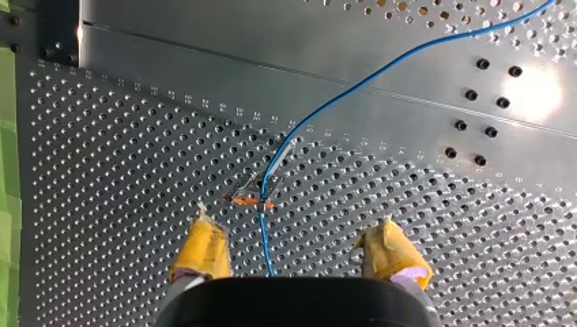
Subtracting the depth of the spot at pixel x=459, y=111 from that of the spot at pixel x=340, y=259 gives 3.1 inches.
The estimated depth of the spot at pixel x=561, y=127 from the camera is 15.6 inches.
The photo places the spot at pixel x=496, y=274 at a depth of 18.1 inches.
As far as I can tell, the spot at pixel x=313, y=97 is 16.9 inches from the camera.
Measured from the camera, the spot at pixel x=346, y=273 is 19.4 inches away.
